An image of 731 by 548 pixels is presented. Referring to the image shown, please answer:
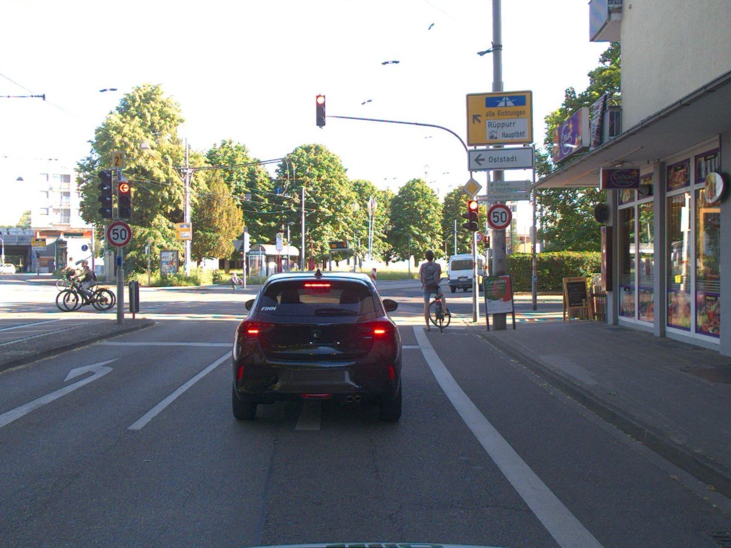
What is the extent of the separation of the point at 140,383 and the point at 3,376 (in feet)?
6.86

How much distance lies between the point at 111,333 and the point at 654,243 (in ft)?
35.7

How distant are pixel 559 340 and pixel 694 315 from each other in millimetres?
2350

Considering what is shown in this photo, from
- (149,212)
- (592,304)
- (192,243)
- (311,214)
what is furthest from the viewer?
(311,214)

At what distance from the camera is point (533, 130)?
17.5m

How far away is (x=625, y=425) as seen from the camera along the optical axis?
7.31 m

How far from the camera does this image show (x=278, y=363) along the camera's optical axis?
7017 millimetres

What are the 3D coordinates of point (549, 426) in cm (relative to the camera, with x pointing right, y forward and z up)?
(179, 726, -142)

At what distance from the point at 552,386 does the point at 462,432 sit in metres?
3.10

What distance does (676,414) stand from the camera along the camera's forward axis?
7.20 metres

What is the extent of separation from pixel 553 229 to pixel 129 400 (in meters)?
36.9

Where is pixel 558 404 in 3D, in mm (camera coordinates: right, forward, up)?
(2183, 8421, -1408)

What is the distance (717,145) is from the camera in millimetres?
11699

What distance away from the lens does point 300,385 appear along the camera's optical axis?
6811mm

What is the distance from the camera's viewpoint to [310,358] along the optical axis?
22.6ft

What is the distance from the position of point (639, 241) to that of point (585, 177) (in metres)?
2.16

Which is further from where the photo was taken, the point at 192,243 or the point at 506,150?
the point at 192,243

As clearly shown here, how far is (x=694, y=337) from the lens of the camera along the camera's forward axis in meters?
12.7

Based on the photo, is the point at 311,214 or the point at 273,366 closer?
the point at 273,366

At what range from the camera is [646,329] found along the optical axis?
15.1 metres

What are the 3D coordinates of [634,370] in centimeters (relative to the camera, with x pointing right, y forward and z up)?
(350, 972, -120)

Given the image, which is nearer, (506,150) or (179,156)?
(506,150)

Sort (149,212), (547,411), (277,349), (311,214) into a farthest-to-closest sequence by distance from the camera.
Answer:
(311,214), (149,212), (547,411), (277,349)
